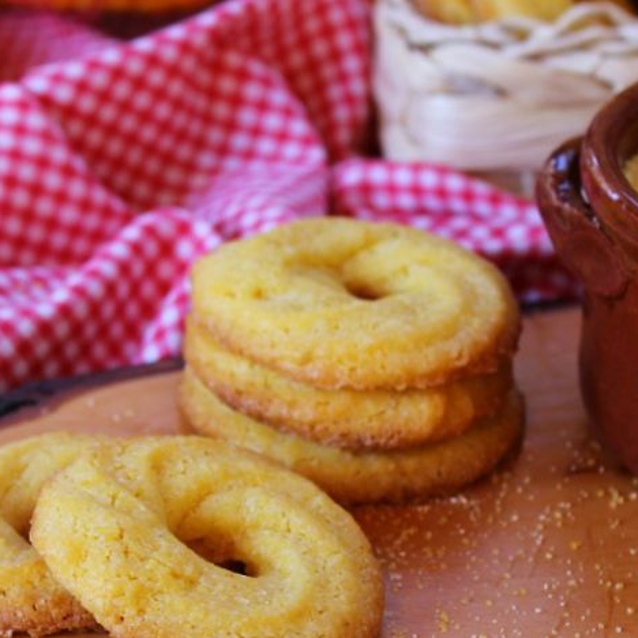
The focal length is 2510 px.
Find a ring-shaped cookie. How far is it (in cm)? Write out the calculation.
Location: (184, 552)
Endpoints: (44, 488), (375, 634)
Size in the image = sqrt((375 - 44)^2 + (634 - 488)^2) = 362 px
True size ≈ 6.5 cm
Depth = focal length * true size / size in the image = 2510 * 6.5 / 362 = 45.1 cm
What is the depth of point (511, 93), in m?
0.57
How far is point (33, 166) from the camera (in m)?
0.59
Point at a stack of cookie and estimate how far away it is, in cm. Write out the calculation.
Location: (355, 357)
Endpoints: (188, 315), (520, 401)
Size in the image = sqrt((520 - 188)^2 + (401 - 315)^2) = 343 px
True size ≈ 6.6 cm
Depth = focal length * true size / size in the image = 2510 * 6.6 / 343 = 48.3 cm
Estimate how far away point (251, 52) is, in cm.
64.2
